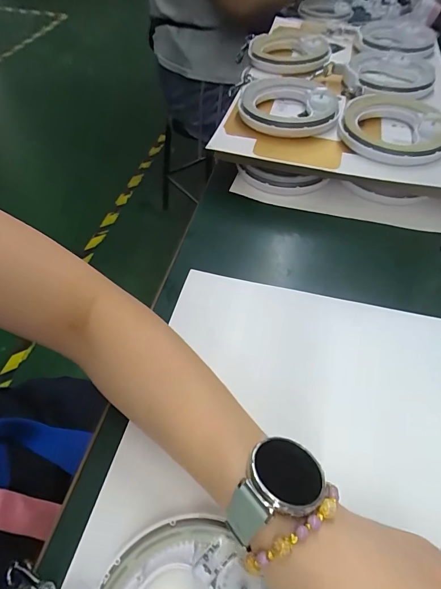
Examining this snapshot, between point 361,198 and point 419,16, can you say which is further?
point 419,16

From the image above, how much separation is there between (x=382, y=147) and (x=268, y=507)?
15.39 inches

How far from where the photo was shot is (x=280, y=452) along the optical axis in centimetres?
19.5

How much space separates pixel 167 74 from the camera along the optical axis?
3.363 ft

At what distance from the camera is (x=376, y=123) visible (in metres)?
0.477

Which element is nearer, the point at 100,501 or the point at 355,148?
the point at 100,501

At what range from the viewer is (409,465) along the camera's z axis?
0.353 meters

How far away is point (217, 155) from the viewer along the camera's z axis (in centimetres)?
45.9

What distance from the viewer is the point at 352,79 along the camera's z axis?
1.718 feet

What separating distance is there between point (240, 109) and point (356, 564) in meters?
0.483

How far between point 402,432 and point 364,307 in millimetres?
130

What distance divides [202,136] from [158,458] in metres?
1.060

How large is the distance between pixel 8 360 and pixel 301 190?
1096mm

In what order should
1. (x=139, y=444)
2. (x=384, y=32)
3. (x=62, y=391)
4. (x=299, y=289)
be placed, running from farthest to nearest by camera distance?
1. (x=384, y=32)
2. (x=62, y=391)
3. (x=299, y=289)
4. (x=139, y=444)

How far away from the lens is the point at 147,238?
1838 mm

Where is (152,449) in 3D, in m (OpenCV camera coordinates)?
(-0.050, 0.115, 0.270)

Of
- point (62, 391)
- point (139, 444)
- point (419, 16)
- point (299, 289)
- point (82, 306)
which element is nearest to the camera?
point (82, 306)

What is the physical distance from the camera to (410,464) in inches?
13.92

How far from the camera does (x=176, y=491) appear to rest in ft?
0.855

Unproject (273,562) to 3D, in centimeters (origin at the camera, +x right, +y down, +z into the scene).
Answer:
(2.5, 12.5, 17.0)

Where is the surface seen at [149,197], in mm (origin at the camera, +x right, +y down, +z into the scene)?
(-343, -466, 1745)

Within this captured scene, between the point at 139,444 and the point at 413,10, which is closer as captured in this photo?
the point at 139,444

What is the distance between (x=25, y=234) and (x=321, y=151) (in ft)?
1.137
